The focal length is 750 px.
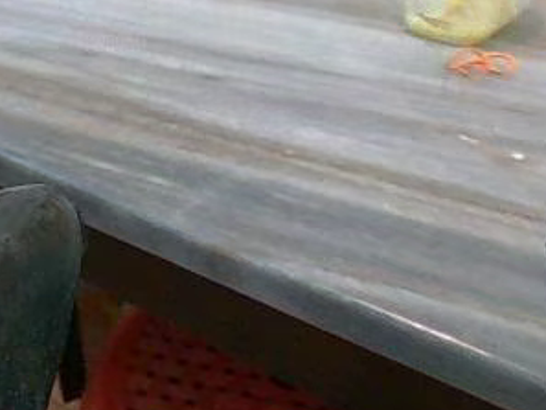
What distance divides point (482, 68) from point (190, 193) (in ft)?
0.604

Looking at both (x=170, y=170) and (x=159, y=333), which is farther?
(x=159, y=333)

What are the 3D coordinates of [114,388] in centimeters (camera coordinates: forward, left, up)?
(52.5, 11.1, -12.8)

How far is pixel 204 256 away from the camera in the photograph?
9.70 inches

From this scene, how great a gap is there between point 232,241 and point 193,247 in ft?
0.043

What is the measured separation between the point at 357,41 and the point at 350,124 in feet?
0.325

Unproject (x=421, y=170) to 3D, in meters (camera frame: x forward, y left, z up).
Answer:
(0.288, -0.057, 0.014)

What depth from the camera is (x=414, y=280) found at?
23.3 centimetres

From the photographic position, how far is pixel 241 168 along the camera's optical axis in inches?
11.15

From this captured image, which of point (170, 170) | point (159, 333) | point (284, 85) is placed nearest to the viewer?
point (170, 170)

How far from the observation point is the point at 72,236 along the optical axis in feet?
0.322

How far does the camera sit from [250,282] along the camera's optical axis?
24.1 centimetres

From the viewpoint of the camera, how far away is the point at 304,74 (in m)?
0.361

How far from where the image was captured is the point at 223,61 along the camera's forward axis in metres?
0.370

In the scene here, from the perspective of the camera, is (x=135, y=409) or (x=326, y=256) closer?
(x=326, y=256)

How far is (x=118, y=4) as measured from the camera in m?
0.437

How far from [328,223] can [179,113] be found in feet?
0.326

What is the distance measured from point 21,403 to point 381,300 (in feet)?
0.519

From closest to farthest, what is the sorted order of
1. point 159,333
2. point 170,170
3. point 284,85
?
point 170,170 → point 284,85 → point 159,333

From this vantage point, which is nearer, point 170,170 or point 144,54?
point 170,170

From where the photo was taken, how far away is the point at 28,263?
0.267 ft

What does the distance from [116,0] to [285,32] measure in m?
0.109

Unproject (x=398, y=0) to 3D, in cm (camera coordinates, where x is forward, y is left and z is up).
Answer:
(46.5, -7.8, 12.8)
